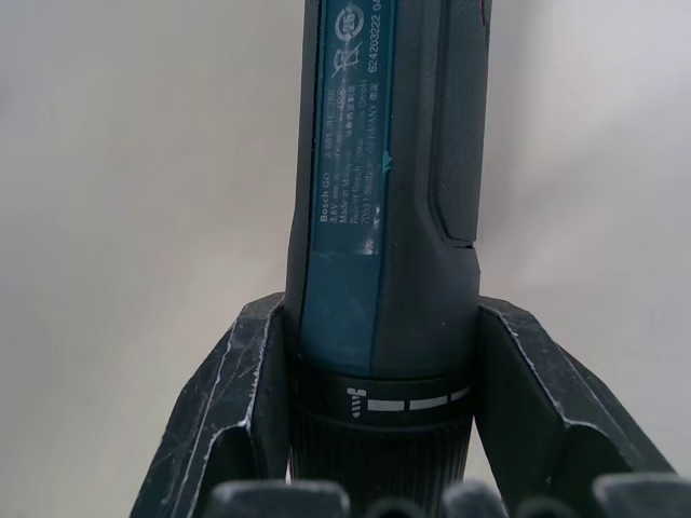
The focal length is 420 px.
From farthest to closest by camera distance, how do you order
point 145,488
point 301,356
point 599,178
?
point 599,178 → point 301,356 → point 145,488

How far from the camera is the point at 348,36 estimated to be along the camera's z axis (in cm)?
6.9

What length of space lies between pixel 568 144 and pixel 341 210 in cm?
7.4

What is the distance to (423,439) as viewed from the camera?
7.4 cm

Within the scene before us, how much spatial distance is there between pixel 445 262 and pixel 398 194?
14mm

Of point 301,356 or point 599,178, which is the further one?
point 599,178

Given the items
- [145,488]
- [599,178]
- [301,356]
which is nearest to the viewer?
[145,488]

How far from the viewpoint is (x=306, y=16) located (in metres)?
0.074

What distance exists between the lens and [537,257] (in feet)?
0.365

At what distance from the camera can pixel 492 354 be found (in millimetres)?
77

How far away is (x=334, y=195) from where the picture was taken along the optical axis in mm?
72

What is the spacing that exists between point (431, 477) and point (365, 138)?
2.39 inches

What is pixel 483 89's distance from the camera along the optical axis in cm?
7.6

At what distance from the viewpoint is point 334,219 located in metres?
0.072

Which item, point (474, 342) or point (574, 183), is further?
point (574, 183)

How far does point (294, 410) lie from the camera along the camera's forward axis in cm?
7.9

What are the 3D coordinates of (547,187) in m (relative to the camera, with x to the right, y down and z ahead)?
(0.053, -0.019, 0.111)

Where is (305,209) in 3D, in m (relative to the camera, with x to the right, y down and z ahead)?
(-0.007, -0.008, 0.074)

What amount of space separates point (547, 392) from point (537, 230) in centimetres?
6.1

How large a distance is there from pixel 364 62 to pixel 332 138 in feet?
0.043

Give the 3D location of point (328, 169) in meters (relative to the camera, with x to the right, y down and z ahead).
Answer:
(-0.003, -0.015, 0.071)

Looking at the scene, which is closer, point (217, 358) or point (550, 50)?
point (217, 358)
